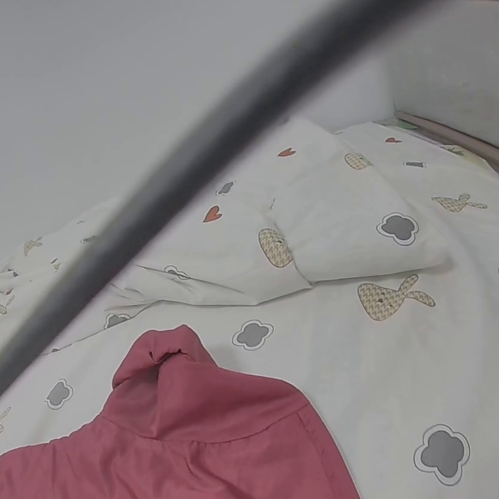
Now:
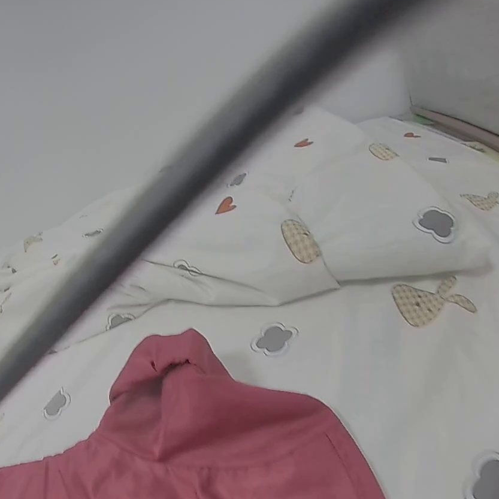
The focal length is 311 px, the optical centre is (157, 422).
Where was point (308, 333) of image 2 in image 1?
[282, 328]
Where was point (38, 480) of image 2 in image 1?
[46, 462]
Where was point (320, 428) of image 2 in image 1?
[292, 408]
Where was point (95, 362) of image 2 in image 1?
[95, 358]
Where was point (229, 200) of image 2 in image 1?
[215, 209]
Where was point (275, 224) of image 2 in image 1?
[253, 233]
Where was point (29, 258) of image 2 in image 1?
[29, 261]
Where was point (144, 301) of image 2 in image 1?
[138, 302]
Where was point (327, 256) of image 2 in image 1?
[299, 261]
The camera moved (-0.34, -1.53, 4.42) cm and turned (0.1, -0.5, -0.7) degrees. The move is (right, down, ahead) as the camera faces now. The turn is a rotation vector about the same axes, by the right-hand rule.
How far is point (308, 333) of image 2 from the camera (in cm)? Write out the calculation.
In image 1: (282, 328)
Lens distortion: too large to triangulate
Estimated depth ≈ 27.5 cm
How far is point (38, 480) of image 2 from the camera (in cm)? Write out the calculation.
In image 1: (46, 462)
Lens distortion: too large to triangulate
Estimated depth ≈ 32.6 cm
